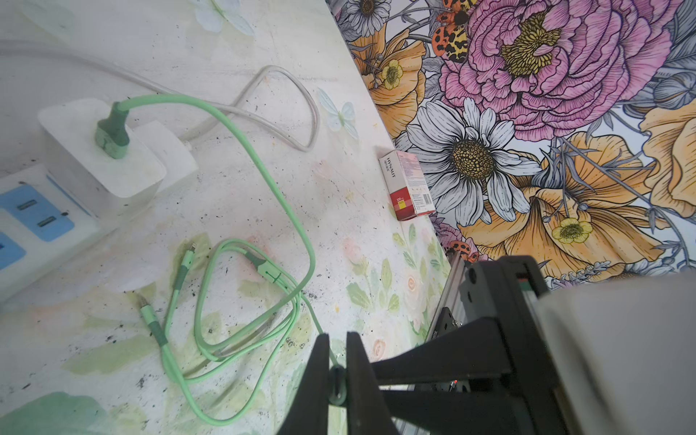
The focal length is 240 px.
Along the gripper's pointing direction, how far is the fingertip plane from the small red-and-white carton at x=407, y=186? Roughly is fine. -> approx. 15 inches
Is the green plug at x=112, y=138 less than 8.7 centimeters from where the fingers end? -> no
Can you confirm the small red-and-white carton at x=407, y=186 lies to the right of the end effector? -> yes
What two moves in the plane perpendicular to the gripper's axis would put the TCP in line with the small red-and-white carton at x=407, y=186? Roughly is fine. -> right by 5 inches; down by 4 inches
